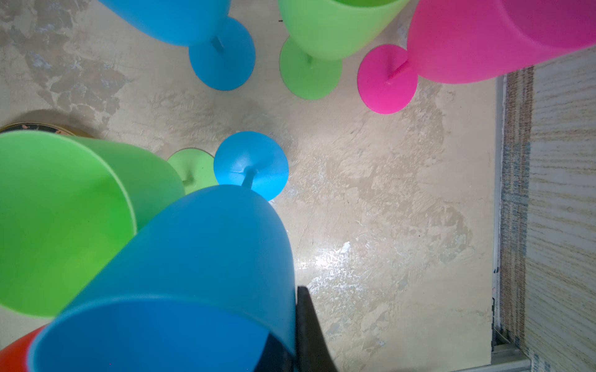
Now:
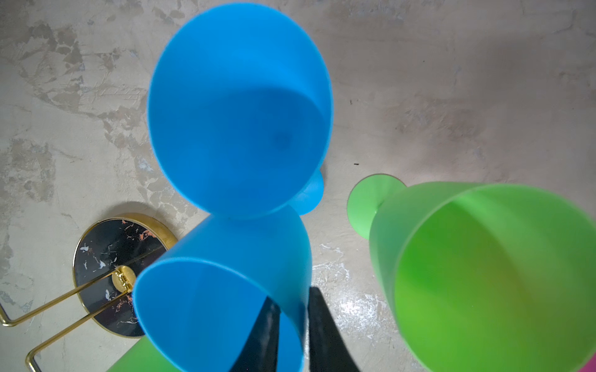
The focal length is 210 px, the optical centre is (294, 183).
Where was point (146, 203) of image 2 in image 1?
[53, 109]
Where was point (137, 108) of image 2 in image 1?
out of view
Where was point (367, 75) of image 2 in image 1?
out of view
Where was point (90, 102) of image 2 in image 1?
out of view
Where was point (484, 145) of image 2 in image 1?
out of view
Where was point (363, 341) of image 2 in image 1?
[320, 203]
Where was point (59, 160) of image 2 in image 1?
out of view
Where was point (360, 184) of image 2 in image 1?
[288, 41]
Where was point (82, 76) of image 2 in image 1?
out of view
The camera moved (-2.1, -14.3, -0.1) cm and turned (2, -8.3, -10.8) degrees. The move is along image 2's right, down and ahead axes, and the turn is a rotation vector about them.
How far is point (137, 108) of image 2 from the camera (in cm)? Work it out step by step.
In image 1: out of view, so can't triangulate
Depth ~ 27.3 cm
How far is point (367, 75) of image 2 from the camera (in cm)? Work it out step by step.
In image 1: out of view, so can't triangulate
Depth ~ 23.8 cm
